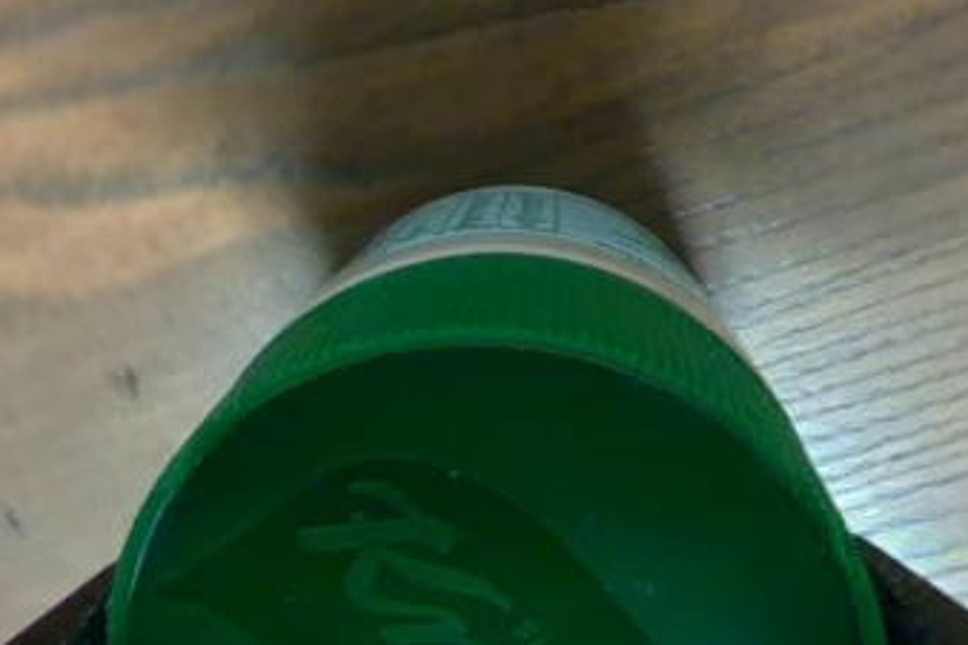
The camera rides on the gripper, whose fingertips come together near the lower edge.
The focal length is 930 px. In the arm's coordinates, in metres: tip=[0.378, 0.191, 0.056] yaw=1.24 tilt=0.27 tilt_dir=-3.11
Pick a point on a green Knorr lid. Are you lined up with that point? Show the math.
Green Knorr lid: at (494, 597)
Going straight down, the gripper lands at: (467, 632)
Error right in the image ≈ 0.003 m
Error up in the image ≈ 0.013 m
Image right, in the arm's axes = (cos(yaw), sin(yaw)) = (cos(1.24), sin(1.24)) = (0.325, 0.946)
Image up, in the arm's axes = (-sin(yaw), cos(yaw)) = (-0.946, 0.325)
Move = error right × image right + error up × image up = 0.003 × (0.325, 0.946) + 0.013 × (-0.946, 0.325) = (-0.011, 0.007) m
New position = tip + move = (0.378, 0.191) + (-0.011, 0.007) = (0.367, 0.198) m
Length of the move = √((-0.011)² + 0.007²) = 0.013 m
Lined up (within 0.02 m)? 0.013 < 0.02, so yes
